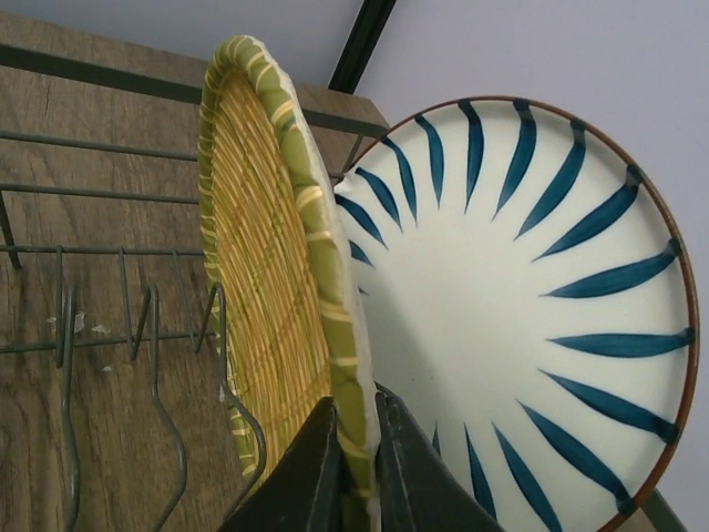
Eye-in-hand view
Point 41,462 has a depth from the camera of 18.3 centimeters.
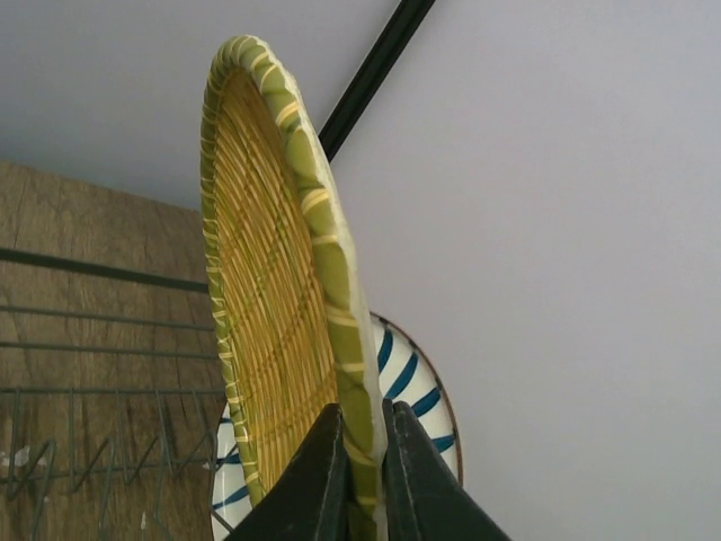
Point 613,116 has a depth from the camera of 41.0 centimeters.
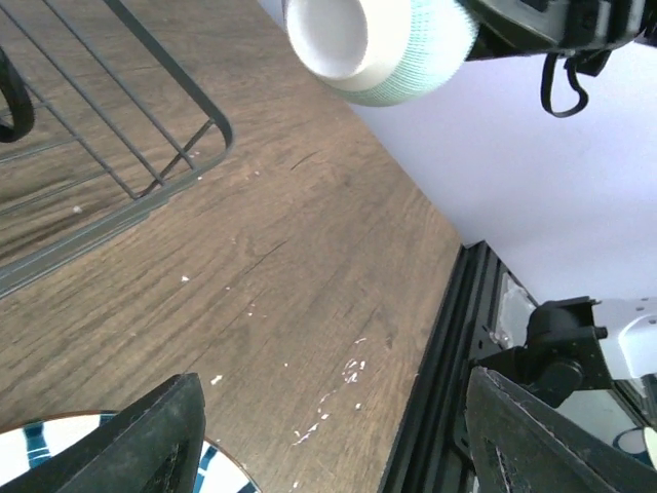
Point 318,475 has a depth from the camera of 29.2 centimeters.
